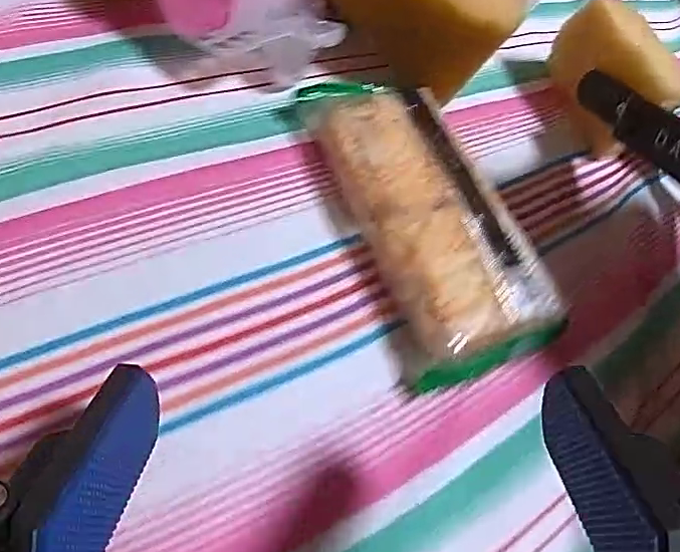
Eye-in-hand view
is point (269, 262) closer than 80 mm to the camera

No.

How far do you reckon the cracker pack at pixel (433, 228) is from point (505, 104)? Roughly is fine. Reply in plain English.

The distance is about 107 mm.

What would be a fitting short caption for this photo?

Wrapped snack on a striped cloth

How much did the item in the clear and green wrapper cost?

Can't tell from the photo

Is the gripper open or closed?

The gripper is open, with its two fingers spread wide apart.

